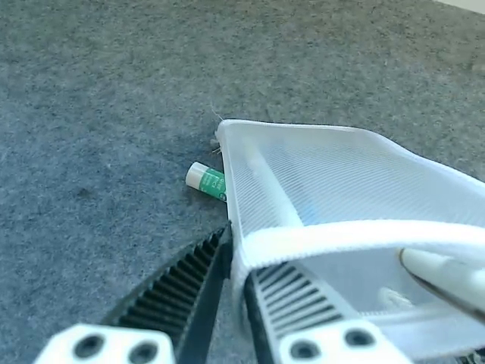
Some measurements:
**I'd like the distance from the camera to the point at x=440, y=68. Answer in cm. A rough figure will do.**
It's 37 centimetres away.

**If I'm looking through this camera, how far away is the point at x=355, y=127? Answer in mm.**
322 millimetres from the camera.

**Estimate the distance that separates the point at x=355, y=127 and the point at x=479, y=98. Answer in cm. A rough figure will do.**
14 centimetres

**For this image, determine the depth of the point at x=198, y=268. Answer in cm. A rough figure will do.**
11 centimetres.

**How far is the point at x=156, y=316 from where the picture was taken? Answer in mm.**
Close to 87 millimetres.

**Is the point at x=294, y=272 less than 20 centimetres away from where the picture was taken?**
yes

